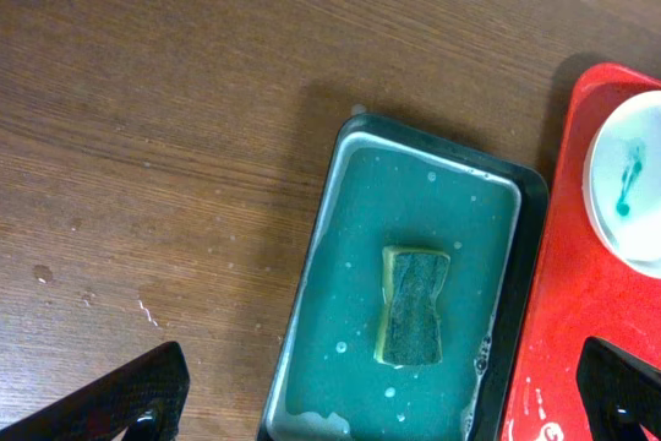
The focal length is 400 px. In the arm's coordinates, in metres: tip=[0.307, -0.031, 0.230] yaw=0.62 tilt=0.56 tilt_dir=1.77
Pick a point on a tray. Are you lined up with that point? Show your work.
Tray: at (556, 342)
Going straight down, the gripper lands at: (313, 277)
Gap right in the picture ≈ 0.233 m
Gap up in the picture ≈ -0.067 m
Picture right, in the arm's axes = (cos(yaw), sin(yaw)) = (cos(0.62), sin(0.62)) = (0.814, 0.581)
Picture up, in the arm's axes = (-sin(yaw), cos(yaw)) = (-0.581, 0.814)
Move = gap right × picture right + gap up × picture up = 0.233 × (0.814, 0.581) + (-0.067) × (-0.581, 0.814) = (0.229, 0.081) m
Target = tip + move = (0.307, -0.031) + (0.229, 0.081) = (0.536, 0.050) m
Length of the move = √(0.229² + 0.081²) = 0.243 m
Lined up (within 0.02 m)? 0.243 ≥ 0.02, so no
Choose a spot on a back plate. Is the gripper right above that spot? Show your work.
Back plate: at (660, 179)
Going straight down, the gripper lands at: (313, 277)
Gap right in the picture ≈ 0.361 m
Gap up in the picture ≈ 0.098 m
Picture right, in the arm's axes = (cos(yaw), sin(yaw)) = (cos(0.62), sin(0.62)) = (0.814, 0.581)
Picture up, in the arm's axes = (-sin(yaw), cos(yaw)) = (-0.581, 0.814)
Move = gap right × picture right + gap up × picture up = 0.361 × (0.814, 0.581) + 0.098 × (-0.581, 0.814) = (0.237, 0.290) m
Target = tip + move = (0.307, -0.031) + (0.237, 0.290) = (0.544, 0.259) m
Length of the move = √(0.237² + 0.290²) = 0.375 m
Lined up (within 0.02 m)? 0.375 ≥ 0.02, so no
